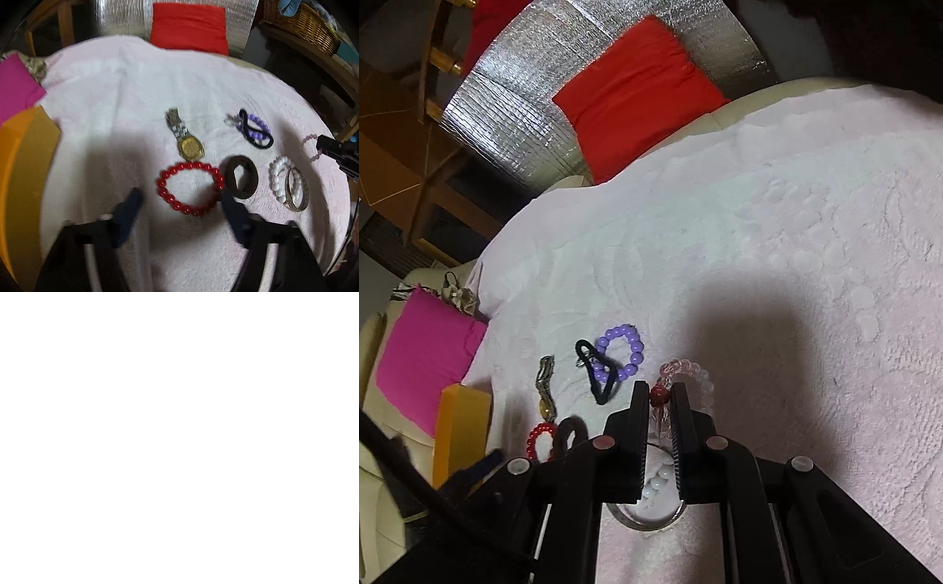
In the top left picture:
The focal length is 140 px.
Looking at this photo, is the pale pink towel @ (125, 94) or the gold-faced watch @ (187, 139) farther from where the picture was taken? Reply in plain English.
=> The pale pink towel sits farther back.
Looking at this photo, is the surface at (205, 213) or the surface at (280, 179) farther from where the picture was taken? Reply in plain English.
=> The surface at (280, 179) sits farther back.
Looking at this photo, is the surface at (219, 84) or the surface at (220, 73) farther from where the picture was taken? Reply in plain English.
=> The surface at (220, 73) sits farther back.
